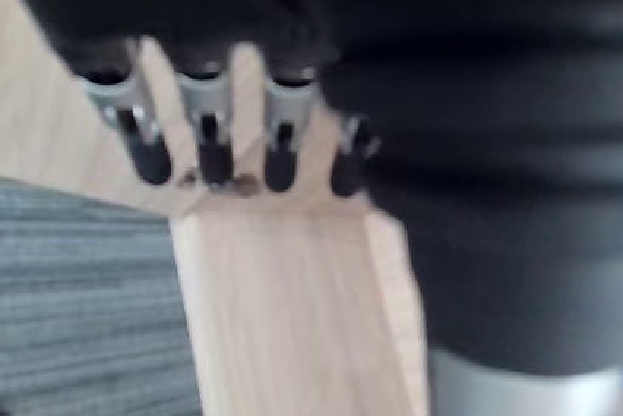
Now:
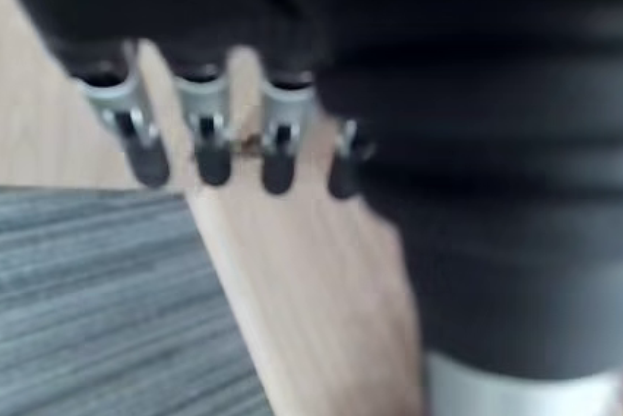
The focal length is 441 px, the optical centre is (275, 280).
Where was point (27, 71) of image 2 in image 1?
[25, 60]
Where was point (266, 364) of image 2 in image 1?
[214, 404]
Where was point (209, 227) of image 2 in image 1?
[186, 254]
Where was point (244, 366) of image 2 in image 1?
[191, 405]
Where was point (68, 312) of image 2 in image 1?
[16, 313]
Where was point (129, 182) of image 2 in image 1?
[112, 195]
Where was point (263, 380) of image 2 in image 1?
out of view
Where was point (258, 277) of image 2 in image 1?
[223, 316]
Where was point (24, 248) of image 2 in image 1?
out of view
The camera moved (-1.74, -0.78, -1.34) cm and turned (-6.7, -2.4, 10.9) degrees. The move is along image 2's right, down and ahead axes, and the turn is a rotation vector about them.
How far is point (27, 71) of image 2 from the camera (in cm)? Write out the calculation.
In image 1: (25, 60)
Lens distortion: small
Without the rotation = (25, 60) rotated by (6.7, 2.4, -10.9) degrees = (-8, 51)
Shift in x = -8 − 27 = -35 px
Pixels from centre = -8 − 275 = -283 px
Depth = (focal length × move right − pixels from centre × move ahead) ÷ shift = (441 × (-1.74) − (-283) × (-1.34)) ÷ (-35) = (-767.34 − 379.22) ÷ (-35) = -1146.56 ÷ (-35) = 32.8 cm
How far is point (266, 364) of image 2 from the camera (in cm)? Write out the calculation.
In image 1: (214, 404)
Lens distortion: small
Without the rotation = (214, 404) rotated by (6.7, 2.4, -10.9) degrees = (253, 357)
Shift in x = 253 − 266 = -13 px
Pixels from centre = 253 − 275 = -22 px
Depth = (focal length × move right − pixels from centre × move ahead) ÷ shift = (441 × (-1.74) − (-22) × (-1.34)) ÷ (-13) = (-767.34 − 29.48) ÷ (-13) = -796.82 ÷ (-13) = 61.3 cm
